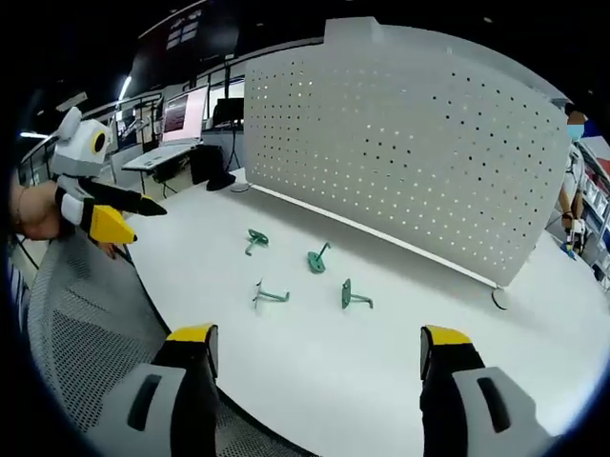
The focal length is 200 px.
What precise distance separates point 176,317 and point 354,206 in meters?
0.368

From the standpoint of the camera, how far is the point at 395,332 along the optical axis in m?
0.221

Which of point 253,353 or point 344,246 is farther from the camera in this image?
point 344,246

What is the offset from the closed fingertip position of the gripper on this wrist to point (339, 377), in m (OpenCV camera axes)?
(0.013, 0.097, 0.046)

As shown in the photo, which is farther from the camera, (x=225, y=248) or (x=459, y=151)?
(x=225, y=248)

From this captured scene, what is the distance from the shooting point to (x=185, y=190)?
1.738ft

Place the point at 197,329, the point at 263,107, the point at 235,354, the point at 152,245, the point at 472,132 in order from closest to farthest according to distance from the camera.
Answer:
the point at 197,329 → the point at 235,354 → the point at 472,132 → the point at 152,245 → the point at 263,107

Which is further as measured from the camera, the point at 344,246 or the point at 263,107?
the point at 263,107

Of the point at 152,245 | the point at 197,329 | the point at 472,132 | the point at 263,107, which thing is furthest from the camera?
the point at 263,107

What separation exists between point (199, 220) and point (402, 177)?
424mm

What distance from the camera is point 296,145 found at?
1.336 feet

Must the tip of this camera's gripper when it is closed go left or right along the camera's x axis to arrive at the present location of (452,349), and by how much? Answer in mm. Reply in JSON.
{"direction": "right", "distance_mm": 51}

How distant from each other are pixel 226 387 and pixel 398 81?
47.2cm

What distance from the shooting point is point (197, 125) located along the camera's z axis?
0.585m

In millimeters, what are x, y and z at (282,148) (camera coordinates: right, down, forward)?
(-80, -199, 433)

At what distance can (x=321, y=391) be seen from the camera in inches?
6.25

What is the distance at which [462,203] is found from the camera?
0.270 meters

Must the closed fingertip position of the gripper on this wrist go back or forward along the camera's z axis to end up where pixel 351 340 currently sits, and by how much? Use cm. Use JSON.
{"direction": "forward", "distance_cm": 8.5}

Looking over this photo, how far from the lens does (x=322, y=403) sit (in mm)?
148

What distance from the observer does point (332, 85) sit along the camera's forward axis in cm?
29.9

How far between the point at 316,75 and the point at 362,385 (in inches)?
19.26

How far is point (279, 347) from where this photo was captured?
19.9cm

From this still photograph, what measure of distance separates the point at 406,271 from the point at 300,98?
39.1cm

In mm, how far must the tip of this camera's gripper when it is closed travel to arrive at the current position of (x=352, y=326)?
123

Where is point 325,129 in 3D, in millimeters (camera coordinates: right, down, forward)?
(16, -203, 353)

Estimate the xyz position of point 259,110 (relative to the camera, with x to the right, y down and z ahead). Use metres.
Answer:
(-0.141, -0.303, 0.416)

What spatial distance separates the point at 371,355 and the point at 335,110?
391mm
